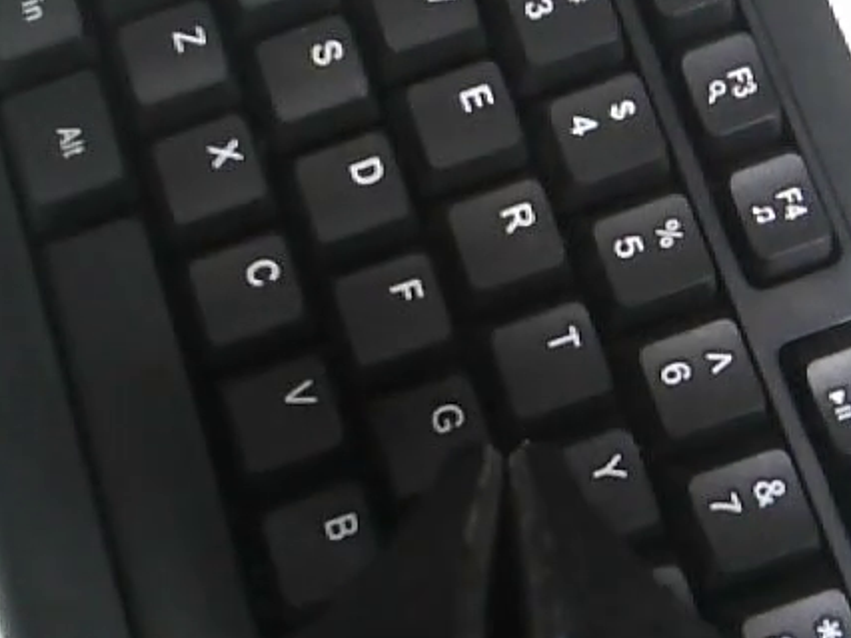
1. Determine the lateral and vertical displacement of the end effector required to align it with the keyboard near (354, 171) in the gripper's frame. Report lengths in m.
0.021m left, then 0.040m up
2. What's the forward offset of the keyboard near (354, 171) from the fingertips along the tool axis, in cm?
4.1cm
